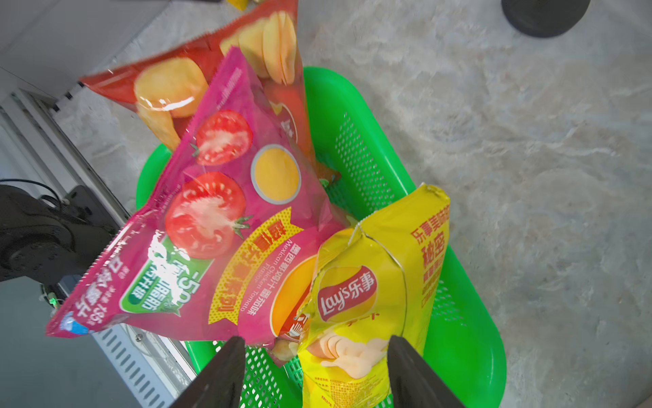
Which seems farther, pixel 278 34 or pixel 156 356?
pixel 156 356

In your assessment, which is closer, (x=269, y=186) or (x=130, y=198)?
(x=269, y=186)

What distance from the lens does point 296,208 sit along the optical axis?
178 mm

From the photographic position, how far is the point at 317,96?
26.4 cm

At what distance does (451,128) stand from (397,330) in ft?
0.98

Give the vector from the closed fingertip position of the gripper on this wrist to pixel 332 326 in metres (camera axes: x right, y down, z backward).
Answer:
(0.009, 0.013, -0.047)

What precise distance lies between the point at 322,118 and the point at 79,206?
0.39 metres

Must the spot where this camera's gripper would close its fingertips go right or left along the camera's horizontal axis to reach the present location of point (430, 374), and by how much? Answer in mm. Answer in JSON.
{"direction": "right", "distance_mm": 35}

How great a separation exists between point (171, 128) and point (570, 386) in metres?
0.51

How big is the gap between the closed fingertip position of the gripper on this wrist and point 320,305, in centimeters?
4.5

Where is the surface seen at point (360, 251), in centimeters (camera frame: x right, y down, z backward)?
(3.0, 2.2, -15.3)

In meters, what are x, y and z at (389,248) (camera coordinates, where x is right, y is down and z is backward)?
(0.049, 0.020, -0.154)

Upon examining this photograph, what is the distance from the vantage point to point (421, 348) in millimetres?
189

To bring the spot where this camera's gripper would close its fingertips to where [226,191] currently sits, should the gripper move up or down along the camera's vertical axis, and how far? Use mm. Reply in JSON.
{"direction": "up", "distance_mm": 66}

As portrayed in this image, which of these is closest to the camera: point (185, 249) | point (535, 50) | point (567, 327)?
point (185, 249)

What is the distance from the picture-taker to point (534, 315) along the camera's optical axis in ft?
0.96

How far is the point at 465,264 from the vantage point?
1.013ft

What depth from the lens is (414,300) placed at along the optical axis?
16.4 cm

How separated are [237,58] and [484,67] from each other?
376mm

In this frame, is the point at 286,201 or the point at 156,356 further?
the point at 156,356

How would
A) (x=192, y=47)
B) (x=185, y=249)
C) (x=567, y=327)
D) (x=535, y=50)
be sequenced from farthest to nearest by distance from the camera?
(x=535, y=50) → (x=567, y=327) → (x=192, y=47) → (x=185, y=249)

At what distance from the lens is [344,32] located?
0.37 meters

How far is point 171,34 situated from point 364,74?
0.35m

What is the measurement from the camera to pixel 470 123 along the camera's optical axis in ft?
1.10

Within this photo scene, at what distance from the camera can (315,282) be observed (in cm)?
14.4

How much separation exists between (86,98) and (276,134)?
0.45 m

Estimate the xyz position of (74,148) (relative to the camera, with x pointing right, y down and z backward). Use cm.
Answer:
(-41.6, -10.9, -39.2)
